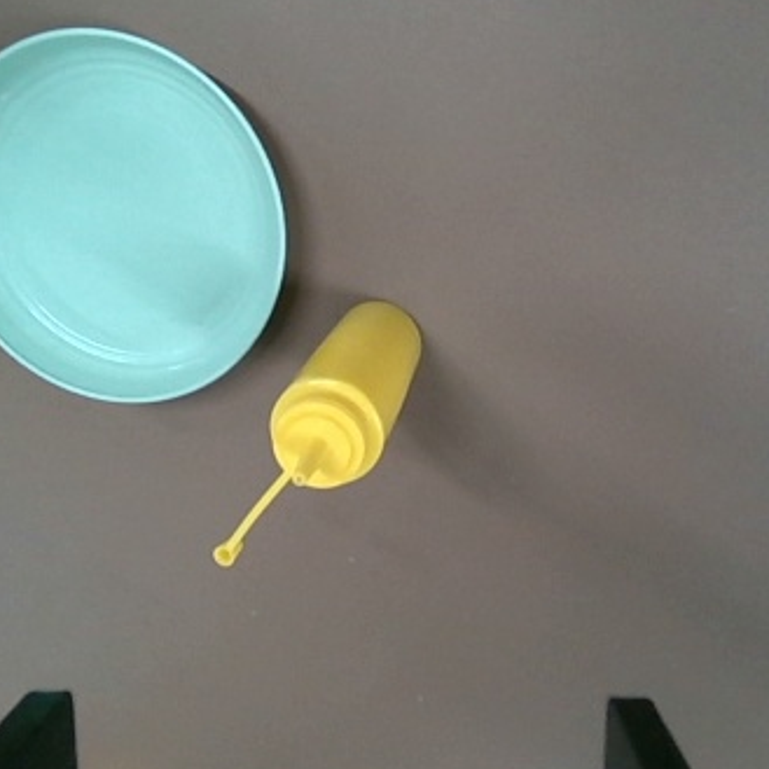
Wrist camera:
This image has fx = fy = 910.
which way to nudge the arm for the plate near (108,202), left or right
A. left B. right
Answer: A.
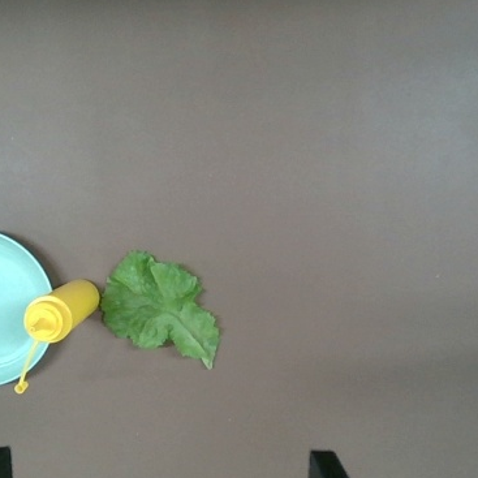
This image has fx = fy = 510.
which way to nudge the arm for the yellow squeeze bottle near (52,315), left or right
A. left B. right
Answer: A.
